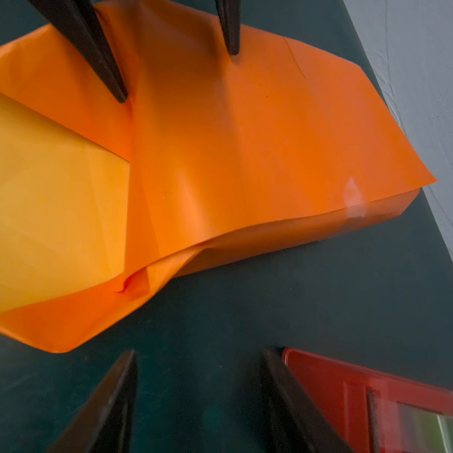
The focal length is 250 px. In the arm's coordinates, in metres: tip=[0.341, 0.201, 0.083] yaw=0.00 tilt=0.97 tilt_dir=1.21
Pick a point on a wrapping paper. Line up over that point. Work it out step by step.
Wrapping paper: pixel (252, 153)
Spot straight below the gripper: (137, 358)
Error right in the picture ≈ 0.020 m
Error up in the picture ≈ 0.085 m
Picture right, in the arm's axes = (cos(yaw), sin(yaw)) = (cos(0.00), sin(0.00)) = (1.000, 0.000)
Picture up, in the arm's axes = (-sin(yaw), cos(yaw)) = (0.000, 1.000)
Move = error right × picture right + error up × picture up = 0.020 × (1.000, 0.000) + 0.085 × (0.000, 1.000) = (0.020, 0.085) m
Target = tip + move = (0.341, 0.201) + (0.020, 0.085) = (0.361, 0.286) m
Distance to move = √(0.020² + 0.085²) = 0.087 m
Lined up before the move (within 0.02 m)? 0.087 ≥ 0.02, so no
